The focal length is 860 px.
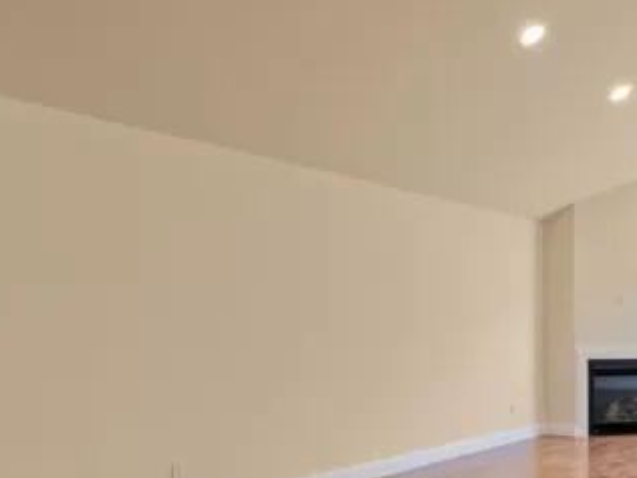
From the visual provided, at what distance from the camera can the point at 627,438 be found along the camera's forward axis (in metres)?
8.24

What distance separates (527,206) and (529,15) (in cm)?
375

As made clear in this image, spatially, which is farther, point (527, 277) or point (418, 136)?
point (527, 277)

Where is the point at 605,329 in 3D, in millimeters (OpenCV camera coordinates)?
(3011, 941, 8675)

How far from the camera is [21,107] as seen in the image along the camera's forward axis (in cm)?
454

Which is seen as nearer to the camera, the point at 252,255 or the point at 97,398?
the point at 97,398

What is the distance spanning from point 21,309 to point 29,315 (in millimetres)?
51

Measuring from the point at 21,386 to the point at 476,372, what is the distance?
4.49 metres

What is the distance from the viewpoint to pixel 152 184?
16.7ft

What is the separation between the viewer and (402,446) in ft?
22.4

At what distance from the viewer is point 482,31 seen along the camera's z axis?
15.9ft

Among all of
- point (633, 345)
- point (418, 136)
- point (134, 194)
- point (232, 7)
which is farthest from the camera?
point (633, 345)

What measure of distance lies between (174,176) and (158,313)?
805 millimetres

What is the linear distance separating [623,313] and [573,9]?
470cm

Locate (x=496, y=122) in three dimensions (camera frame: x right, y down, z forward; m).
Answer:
(1.30, -0.84, 6.20)

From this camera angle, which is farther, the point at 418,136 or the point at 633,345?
the point at 633,345

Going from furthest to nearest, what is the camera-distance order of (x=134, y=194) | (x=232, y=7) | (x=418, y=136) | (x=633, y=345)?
1. (x=633, y=345)
2. (x=418, y=136)
3. (x=134, y=194)
4. (x=232, y=7)

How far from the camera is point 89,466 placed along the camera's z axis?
15.2 ft

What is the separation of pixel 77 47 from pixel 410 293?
3.61 meters

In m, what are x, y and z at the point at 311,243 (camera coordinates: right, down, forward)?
(-0.03, 0.04, 6.12)

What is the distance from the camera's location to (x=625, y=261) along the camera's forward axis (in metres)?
8.73

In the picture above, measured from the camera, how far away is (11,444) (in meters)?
4.33

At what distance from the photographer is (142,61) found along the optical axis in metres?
4.44
